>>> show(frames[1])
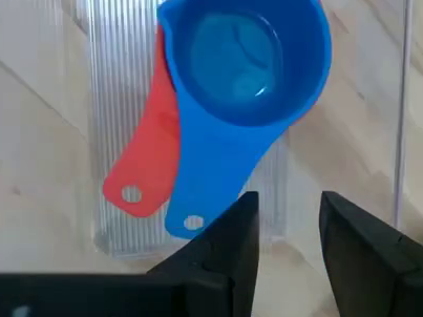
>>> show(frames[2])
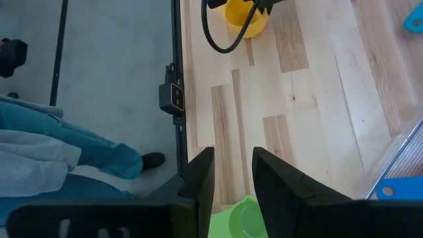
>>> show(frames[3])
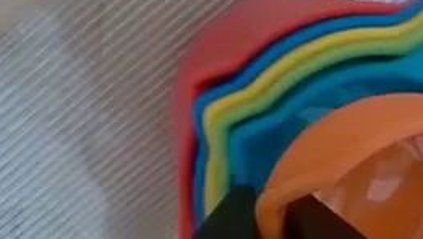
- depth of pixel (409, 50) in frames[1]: 0.23 m
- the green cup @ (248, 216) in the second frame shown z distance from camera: 0.34 m
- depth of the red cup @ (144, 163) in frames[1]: 0.17 m
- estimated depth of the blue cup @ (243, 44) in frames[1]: 0.19 m
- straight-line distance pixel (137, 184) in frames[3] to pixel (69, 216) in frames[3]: 0.03 m
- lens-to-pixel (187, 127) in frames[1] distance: 0.16 m
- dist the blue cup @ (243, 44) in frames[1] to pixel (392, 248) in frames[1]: 0.15 m
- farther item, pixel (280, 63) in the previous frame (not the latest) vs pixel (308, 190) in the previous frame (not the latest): Pixel (280, 63) in the previous frame (not the latest)
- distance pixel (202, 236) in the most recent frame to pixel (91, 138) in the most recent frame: 0.11 m
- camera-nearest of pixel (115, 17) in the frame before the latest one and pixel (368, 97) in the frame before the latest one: Pixel (368, 97) in the frame before the latest one
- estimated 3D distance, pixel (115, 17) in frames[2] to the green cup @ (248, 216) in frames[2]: 1.89 m
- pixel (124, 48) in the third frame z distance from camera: 0.17 m
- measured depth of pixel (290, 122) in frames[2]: 0.35 m
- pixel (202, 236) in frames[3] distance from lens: 0.08 m
